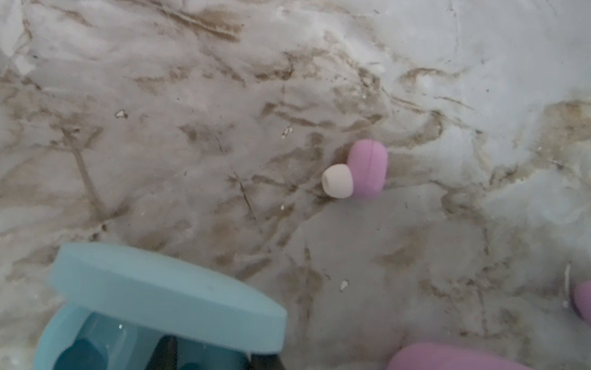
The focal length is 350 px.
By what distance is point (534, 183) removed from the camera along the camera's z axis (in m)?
0.193

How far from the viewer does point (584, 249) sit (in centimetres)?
20.1

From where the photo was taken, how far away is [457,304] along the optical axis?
16.8 cm

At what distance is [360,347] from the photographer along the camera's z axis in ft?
0.483

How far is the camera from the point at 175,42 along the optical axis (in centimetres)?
12.6

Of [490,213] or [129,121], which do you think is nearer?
[129,121]

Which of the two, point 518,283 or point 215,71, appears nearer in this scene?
point 215,71

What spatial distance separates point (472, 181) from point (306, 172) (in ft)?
0.260

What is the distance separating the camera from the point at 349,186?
0.460ft

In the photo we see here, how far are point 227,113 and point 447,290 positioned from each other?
0.113 m

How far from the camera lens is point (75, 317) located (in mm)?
90

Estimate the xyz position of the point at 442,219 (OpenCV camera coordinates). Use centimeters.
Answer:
(5.9, 1.2, 17.0)

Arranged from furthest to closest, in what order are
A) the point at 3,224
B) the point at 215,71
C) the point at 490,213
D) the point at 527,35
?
the point at 527,35 → the point at 490,213 → the point at 215,71 → the point at 3,224

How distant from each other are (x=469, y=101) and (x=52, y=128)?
17.9cm

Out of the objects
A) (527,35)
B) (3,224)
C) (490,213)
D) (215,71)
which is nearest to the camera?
(3,224)

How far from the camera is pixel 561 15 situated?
0.216m

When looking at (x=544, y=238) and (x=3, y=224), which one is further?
(x=544, y=238)

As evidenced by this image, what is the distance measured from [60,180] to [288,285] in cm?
8.9

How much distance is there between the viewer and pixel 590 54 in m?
0.221

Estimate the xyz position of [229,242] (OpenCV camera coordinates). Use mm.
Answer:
(-25, 19, 129)

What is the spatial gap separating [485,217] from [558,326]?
54mm

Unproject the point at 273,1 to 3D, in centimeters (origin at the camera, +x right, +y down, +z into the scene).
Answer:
(-1.0, -7.3, 14.6)

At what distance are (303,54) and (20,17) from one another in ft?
0.359
